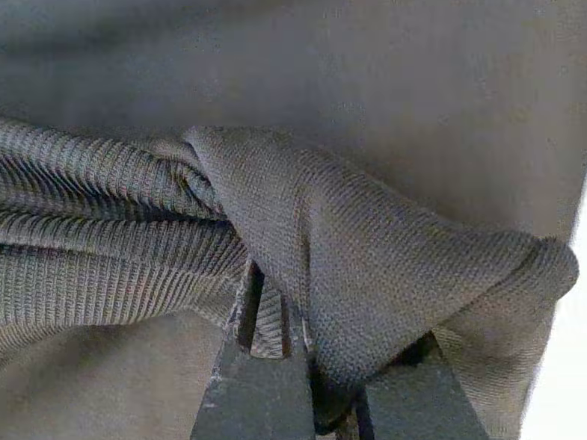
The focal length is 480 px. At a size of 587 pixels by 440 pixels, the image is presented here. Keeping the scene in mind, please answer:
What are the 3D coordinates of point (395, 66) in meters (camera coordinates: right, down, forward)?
(0.032, -0.048, 0.155)

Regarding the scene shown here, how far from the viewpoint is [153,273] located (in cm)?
12.8

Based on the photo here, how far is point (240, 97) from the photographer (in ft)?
0.527

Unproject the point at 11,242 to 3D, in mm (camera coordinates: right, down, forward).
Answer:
(-77, 6, 128)

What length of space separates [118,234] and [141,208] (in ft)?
0.033

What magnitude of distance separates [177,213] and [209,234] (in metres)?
0.011

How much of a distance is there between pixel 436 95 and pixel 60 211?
0.119m

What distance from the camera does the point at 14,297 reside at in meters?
0.128

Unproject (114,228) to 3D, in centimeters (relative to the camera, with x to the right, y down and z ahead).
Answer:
(-4.9, 0.2, 13.0)

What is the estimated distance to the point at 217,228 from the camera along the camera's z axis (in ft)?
0.433

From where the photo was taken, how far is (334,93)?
15.8 centimetres

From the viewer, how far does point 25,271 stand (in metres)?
0.129

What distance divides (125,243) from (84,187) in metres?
0.021

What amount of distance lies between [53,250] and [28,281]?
1.1 centimetres

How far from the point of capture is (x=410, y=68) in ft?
0.507

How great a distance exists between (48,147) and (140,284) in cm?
4.6

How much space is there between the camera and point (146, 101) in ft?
0.536

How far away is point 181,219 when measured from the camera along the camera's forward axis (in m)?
0.135
